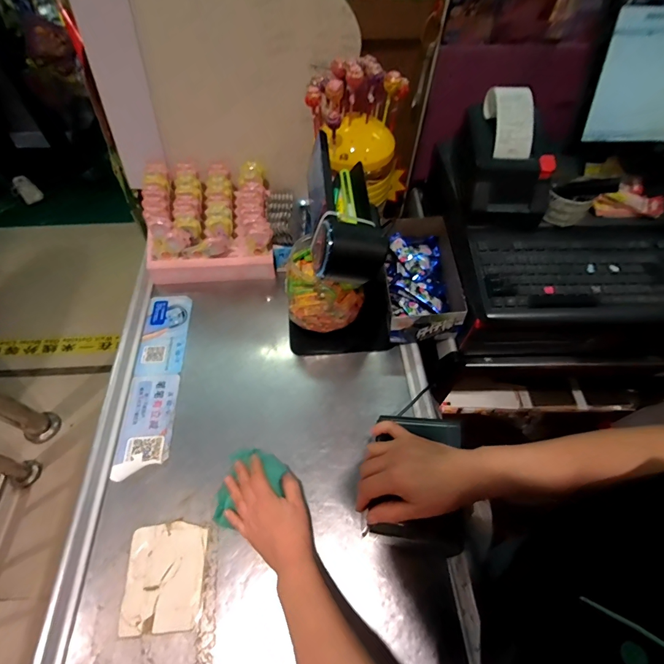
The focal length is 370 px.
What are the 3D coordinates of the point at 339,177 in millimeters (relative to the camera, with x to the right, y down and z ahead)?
(12, -234, 555)

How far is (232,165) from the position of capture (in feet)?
2.34

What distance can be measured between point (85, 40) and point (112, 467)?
2.101 ft

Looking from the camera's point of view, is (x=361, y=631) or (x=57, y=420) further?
(x=57, y=420)

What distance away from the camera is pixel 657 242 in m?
0.59

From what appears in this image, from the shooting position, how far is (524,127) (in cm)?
55.6

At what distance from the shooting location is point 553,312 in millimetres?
542

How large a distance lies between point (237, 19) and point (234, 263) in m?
0.37

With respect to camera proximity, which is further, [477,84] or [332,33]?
[477,84]

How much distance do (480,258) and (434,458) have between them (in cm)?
34.5

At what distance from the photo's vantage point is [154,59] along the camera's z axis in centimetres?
57.9

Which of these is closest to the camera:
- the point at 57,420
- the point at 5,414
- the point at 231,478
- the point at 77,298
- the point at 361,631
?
the point at 361,631

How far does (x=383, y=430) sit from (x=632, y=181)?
620 millimetres

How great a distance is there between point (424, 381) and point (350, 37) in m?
0.56

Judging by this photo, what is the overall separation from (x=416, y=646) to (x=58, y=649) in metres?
0.42

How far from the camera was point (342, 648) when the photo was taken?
13.01 inches

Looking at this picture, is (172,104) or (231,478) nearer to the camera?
(231,478)

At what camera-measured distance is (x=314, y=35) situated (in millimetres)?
568

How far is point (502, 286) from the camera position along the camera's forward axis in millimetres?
555

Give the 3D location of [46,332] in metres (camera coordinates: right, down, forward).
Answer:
(-1.446, 0.002, 1.858)

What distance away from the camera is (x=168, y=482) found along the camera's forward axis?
536 mm

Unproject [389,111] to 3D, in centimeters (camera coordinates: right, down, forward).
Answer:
(9.3, -35.4, 58.8)

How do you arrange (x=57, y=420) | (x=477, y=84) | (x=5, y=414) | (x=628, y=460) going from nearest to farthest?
1. (x=628, y=460)
2. (x=477, y=84)
3. (x=5, y=414)
4. (x=57, y=420)
